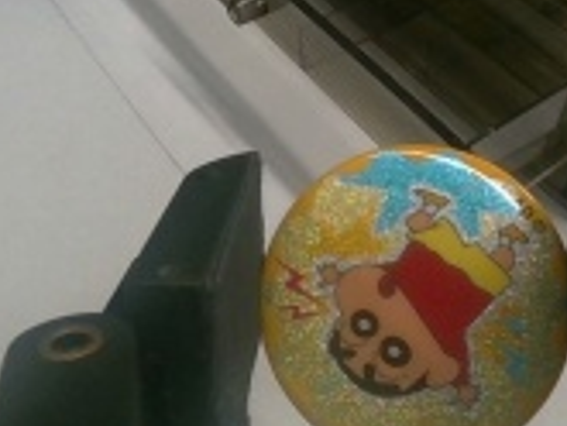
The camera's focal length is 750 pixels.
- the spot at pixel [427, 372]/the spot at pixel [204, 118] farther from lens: The spot at pixel [204, 118]
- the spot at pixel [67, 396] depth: 6.3 centimeters
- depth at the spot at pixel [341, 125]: 27.5 centimeters
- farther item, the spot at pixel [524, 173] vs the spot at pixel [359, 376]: The spot at pixel [524, 173]
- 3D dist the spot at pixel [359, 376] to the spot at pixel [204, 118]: 20.5 centimeters
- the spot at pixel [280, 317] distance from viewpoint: 8.9 centimeters
